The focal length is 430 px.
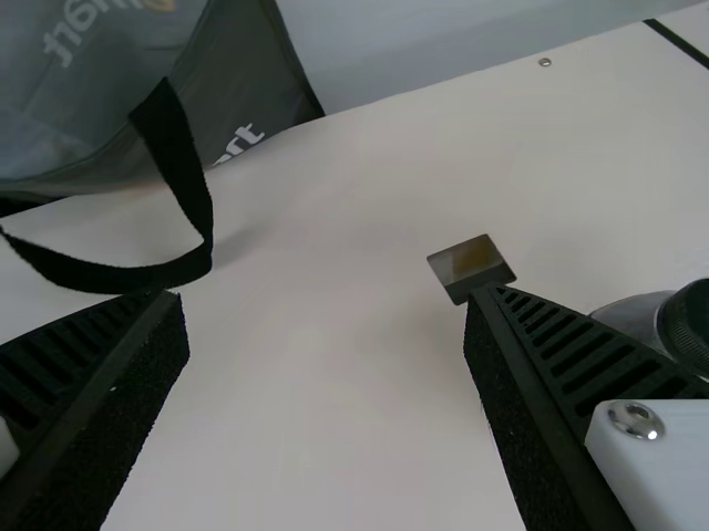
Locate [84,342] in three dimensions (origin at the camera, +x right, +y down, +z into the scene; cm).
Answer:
(-5.8, 1.8, 9.2)

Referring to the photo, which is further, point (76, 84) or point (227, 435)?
point (76, 84)

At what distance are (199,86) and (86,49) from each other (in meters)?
0.23

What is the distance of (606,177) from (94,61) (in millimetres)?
536

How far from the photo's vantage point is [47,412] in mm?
72

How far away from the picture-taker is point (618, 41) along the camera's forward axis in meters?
0.52

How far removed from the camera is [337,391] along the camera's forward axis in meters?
0.32

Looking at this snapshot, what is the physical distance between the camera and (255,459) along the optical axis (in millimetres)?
300

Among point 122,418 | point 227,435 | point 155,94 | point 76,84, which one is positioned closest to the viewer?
point 122,418

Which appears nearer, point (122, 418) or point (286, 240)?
point (122, 418)

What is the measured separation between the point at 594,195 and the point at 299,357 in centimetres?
31.3

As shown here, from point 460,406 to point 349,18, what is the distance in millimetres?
537

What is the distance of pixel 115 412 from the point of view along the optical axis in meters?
0.08

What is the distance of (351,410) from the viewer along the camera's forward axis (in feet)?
1.03

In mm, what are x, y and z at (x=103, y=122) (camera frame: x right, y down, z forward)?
(-274, -149, 467)

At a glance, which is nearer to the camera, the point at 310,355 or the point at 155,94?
the point at 155,94

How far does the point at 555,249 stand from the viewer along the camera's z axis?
1.250 feet

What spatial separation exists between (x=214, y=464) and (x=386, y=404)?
0.13 m

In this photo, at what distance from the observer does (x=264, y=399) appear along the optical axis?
321 millimetres

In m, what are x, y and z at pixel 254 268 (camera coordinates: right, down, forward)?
(-0.088, 0.008, 0.378)

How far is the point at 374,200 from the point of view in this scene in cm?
41.2

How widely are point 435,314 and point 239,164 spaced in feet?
0.81

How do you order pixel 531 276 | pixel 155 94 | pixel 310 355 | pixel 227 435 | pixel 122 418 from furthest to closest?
pixel 531 276
pixel 310 355
pixel 227 435
pixel 155 94
pixel 122 418
